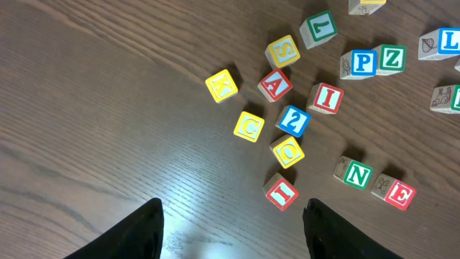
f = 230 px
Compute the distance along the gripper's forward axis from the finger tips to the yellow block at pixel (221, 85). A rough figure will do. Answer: 20 centimeters
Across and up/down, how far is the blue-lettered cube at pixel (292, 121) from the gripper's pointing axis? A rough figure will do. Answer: right by 7 centimeters, down by 4 centimeters
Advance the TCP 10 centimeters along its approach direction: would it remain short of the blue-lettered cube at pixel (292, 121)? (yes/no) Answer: yes
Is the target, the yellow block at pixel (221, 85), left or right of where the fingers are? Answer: left
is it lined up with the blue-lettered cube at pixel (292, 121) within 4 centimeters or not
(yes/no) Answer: no
